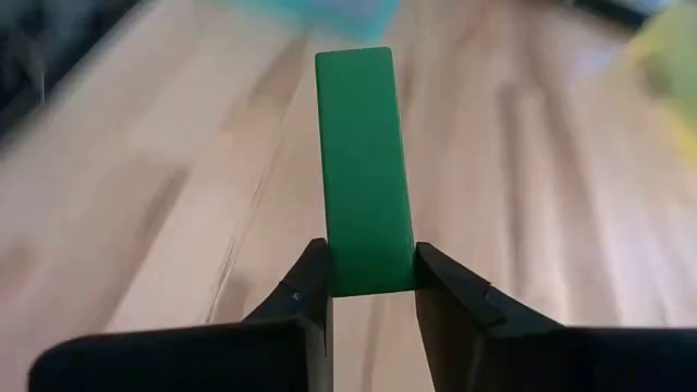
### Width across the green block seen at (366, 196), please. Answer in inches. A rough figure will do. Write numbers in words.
One inch.

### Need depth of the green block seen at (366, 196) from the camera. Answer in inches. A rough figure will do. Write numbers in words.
Four inches.

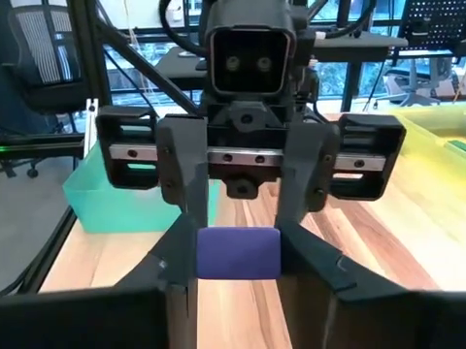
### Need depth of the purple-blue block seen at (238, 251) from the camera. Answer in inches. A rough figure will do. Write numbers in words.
Three inches.

